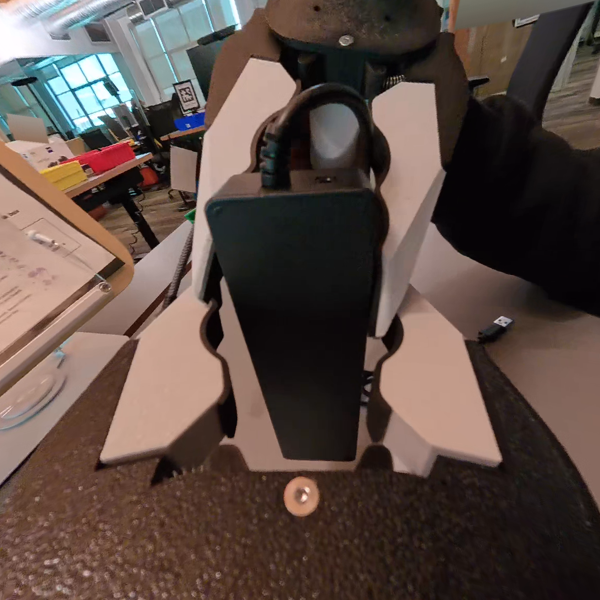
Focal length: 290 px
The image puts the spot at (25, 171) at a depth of 0.34 m.
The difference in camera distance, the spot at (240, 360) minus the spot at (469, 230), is 0.09 m.
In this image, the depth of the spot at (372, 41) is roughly 0.12 m.
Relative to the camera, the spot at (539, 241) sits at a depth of 0.24 m.
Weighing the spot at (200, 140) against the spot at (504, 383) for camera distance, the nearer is the spot at (504, 383).
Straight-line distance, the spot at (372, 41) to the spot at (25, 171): 0.42 m.
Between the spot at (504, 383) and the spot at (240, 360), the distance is 0.30 m.
